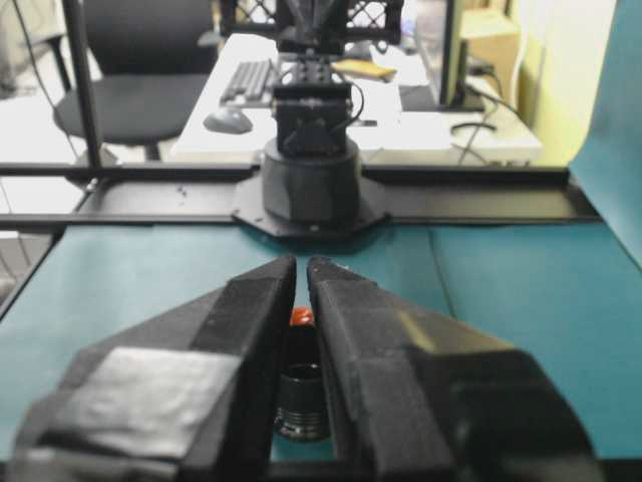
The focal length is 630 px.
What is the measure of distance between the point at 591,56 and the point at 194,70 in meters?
1.33

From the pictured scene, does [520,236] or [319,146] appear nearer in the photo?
[319,146]

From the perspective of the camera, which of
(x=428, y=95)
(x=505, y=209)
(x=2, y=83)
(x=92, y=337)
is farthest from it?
(x=2, y=83)

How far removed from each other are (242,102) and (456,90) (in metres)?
0.47

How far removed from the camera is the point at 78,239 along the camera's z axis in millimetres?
786

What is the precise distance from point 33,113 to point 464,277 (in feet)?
8.07

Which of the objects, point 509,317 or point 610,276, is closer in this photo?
point 509,317

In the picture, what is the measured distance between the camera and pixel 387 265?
73.6 cm

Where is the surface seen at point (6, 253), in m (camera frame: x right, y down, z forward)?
(-0.435, -0.023, 0.827)

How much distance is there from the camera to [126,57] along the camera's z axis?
2200mm

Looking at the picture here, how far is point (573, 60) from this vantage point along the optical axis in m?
1.74

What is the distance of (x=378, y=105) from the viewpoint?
133.8 centimetres

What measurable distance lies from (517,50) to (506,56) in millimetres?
40

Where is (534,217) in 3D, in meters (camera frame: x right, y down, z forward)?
(0.272, -0.072, 0.852)

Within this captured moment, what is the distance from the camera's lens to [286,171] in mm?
727

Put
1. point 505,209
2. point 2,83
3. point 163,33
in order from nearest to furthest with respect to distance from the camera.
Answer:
point 505,209
point 163,33
point 2,83

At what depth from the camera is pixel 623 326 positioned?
25.17 inches

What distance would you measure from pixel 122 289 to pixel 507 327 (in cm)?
41.3

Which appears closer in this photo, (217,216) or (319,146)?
(319,146)

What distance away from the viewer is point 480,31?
2.02 meters

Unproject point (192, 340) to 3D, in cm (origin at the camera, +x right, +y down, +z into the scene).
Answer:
(-1.6, 0.8, 7.3)

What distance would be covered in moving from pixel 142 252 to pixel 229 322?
0.71m

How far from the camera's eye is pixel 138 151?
1.95 metres
